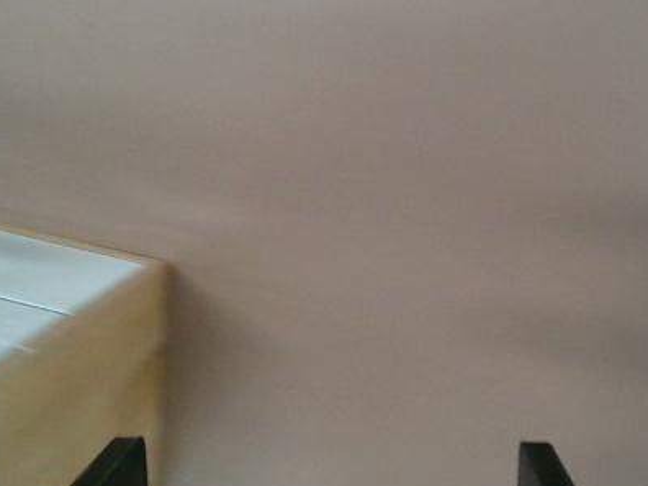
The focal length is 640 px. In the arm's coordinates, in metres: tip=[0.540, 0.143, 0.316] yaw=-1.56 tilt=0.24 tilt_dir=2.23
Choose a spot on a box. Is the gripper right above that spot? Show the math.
Box: pixel (0, 370)
Spot straight below the gripper: (443, 198)
Gap right in the picture ≈ -0.229 m
Gap up in the picture ≈ -0.067 m
Picture right, in the arm's axes = (cos(yaw), sin(yaw)) = (cos(-1.56), sin(-1.56)) = (0.011, -1.000)
Picture up, in the arm's axes = (-sin(yaw), cos(yaw)) = (1.000, 0.011)
Move = gap right · picture right + gap up · picture up = -0.229 · (0.011, -1.000) + (-0.067) · (1.000, 0.011) = (-0.070, 0.228) m
Target = tip + move = (0.540, 0.143) + (-0.070, 0.228) = (0.470, 0.371) m
Length of the move = √((-0.070)² + 0.228²) = 0.239 m
Lined up (within 0.02 m)? 0.239 ≥ 0.02, so no
